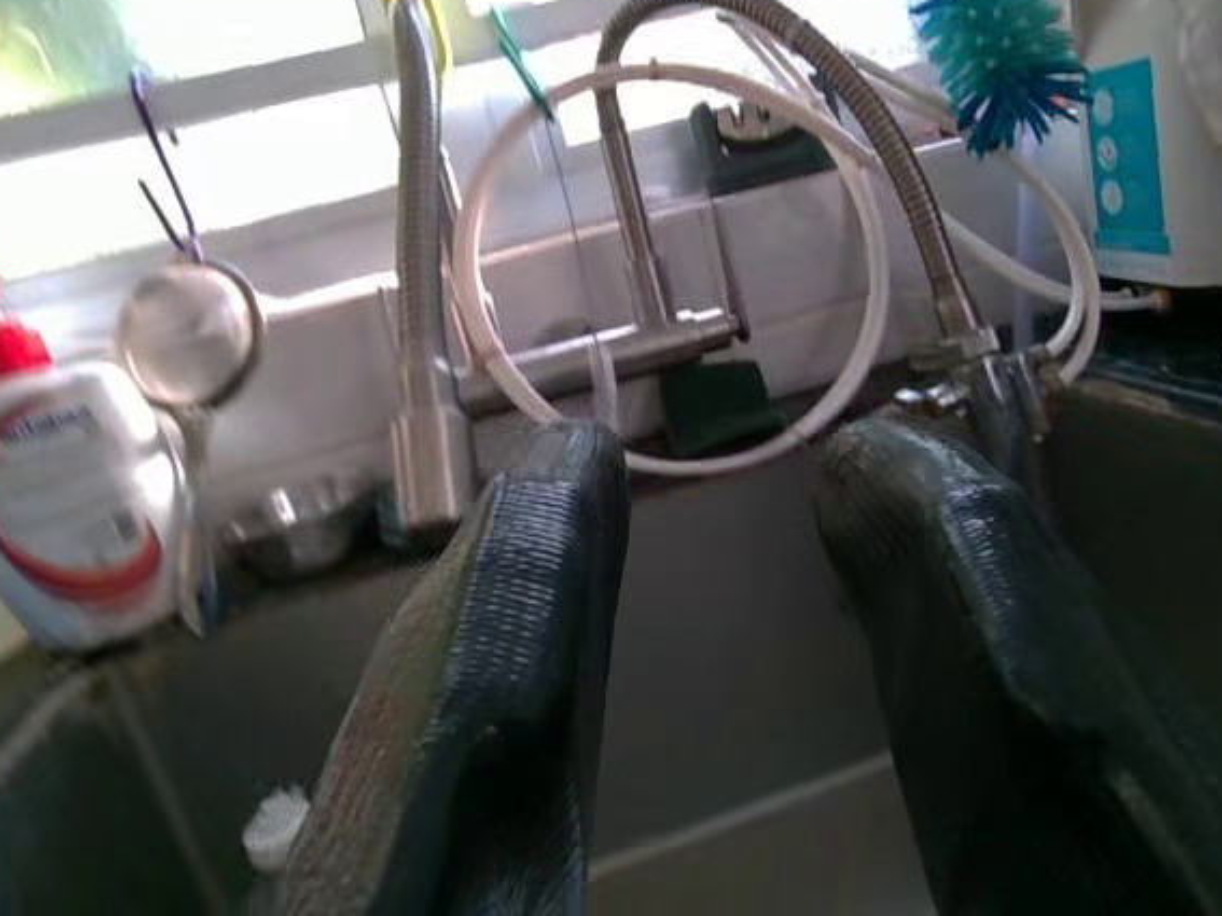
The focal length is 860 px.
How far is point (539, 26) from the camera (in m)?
0.478
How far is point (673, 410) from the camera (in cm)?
50.5
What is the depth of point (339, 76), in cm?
47.3
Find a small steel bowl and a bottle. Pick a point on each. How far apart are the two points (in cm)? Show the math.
Small steel bowl: pixel (300, 529), depth ≈ 44.1 cm
Bottle: pixel (78, 468), depth ≈ 40.6 cm
Difference across the image ≈ 9.7 cm
Depth difference = 44.1 - 40.6 = 3.5 cm
Distance = √(difference across the image² + depth difference²) = √(9.7² + 3.5²) = 10.3 cm
